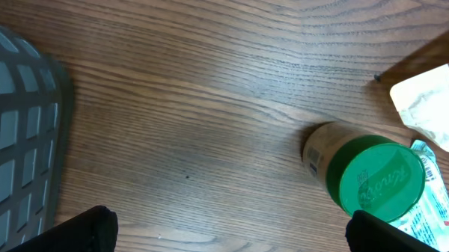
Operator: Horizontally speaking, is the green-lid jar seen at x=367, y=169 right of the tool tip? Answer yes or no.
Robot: Yes.
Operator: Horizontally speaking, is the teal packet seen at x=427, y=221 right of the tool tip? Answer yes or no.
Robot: Yes.
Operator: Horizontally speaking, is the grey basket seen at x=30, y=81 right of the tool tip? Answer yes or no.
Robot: No.
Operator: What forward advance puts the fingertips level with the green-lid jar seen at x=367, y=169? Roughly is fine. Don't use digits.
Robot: Eight centimetres.
